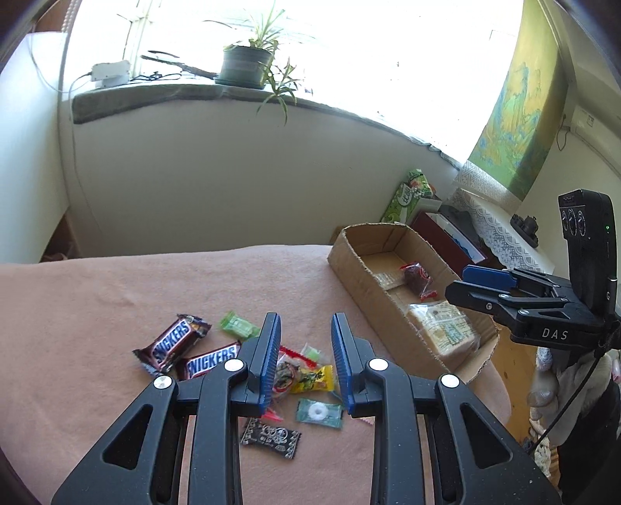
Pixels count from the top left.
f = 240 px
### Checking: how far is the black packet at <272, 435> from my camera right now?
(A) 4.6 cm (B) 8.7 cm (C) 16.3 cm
C

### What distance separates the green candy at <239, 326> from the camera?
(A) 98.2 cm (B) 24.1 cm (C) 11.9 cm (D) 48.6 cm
B

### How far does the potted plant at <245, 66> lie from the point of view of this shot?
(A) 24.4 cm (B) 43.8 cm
B

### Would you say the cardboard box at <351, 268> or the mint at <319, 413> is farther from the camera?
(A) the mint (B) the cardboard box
B

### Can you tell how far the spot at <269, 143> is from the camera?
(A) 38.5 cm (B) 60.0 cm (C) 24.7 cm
B

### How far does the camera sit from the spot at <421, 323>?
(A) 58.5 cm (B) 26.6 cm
B

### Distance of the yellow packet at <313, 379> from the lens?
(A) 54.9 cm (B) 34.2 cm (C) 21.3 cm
C

